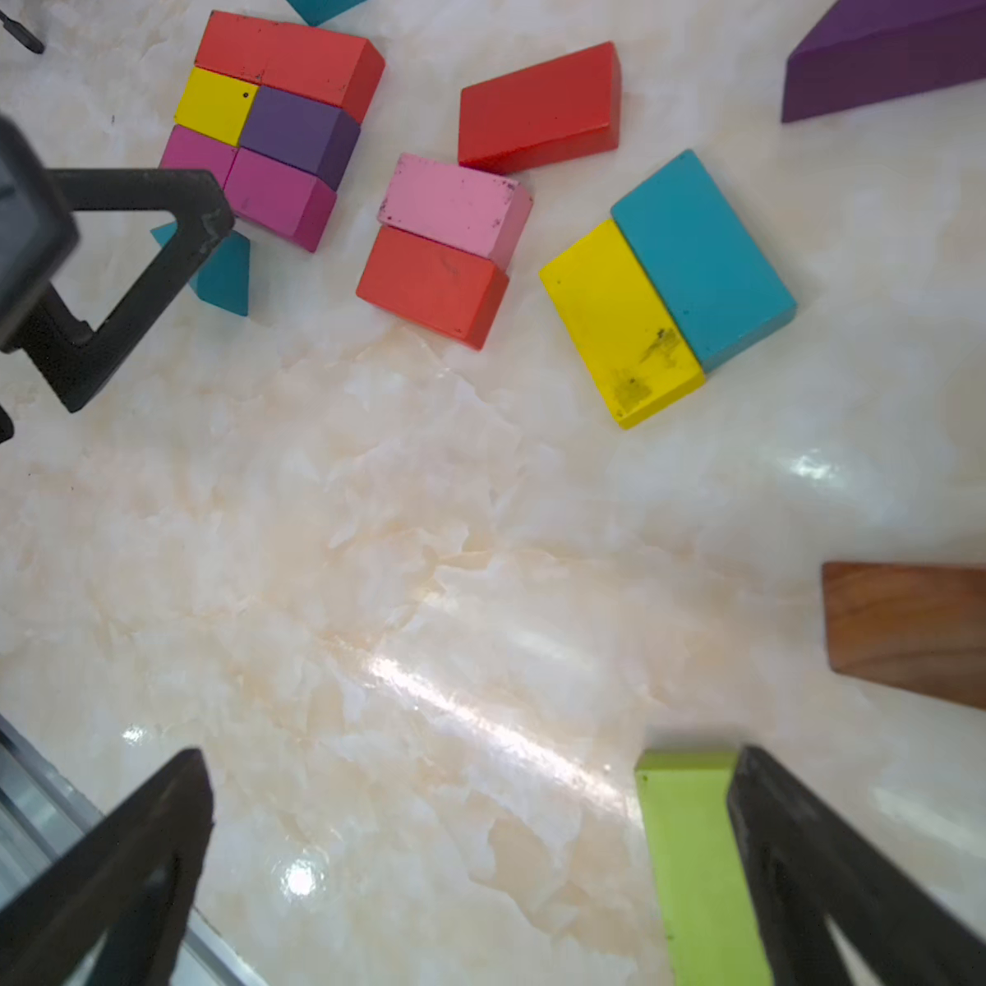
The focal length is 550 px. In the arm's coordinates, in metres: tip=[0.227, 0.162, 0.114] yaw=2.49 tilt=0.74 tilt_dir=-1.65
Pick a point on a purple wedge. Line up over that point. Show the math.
Purple wedge: at (910, 51)
Spot straight below the gripper: (610, 672)
Error right in the image ≈ 0.091 m
Error up in the image ≈ 0.164 m
Image right, in the arm's axes = (cos(yaw), sin(yaw)) = (cos(2.49), sin(2.49)) = (-0.795, 0.606)
Image up, in the arm's axes = (-sin(yaw), cos(yaw)) = (-0.606, -0.795)
Move = error right × image right + error up × image up = 0.091 × (-0.795, 0.606) + 0.164 × (-0.606, -0.795) = (-0.172, -0.075) m
New position = tip + move = (0.227, 0.162) + (-0.172, -0.075) = (0.055, 0.087) m
Distance to move = √((-0.172)² + (-0.075)²) = 0.188 m
Lined up to begin with (within 0.02 m)? 0.188 ≥ 0.02, so no
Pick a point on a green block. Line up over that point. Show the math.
Green block: at (694, 863)
Spot straight below the gripper: (610, 672)
Error right in the image ≈ 0.026 m
Error up in the image ≈ -0.046 m
Image right, in the arm's axes = (cos(yaw), sin(yaw)) = (cos(2.49), sin(2.49)) = (-0.795, 0.606)
Image up, in the arm's axes = (-sin(yaw), cos(yaw)) = (-0.606, -0.795)
Move = error right × image right + error up × image up = 0.026 × (-0.795, 0.606) + (-0.046) × (-0.606, -0.795) = (0.007, 0.052) m
New position = tip + move = (0.227, 0.162) + (0.007, 0.052) = (0.234, 0.214) m
Distance to move = √(0.007² + 0.052²) = 0.052 m
Lined up to begin with (within 0.02 m)? 0.052 ≥ 0.02, so no
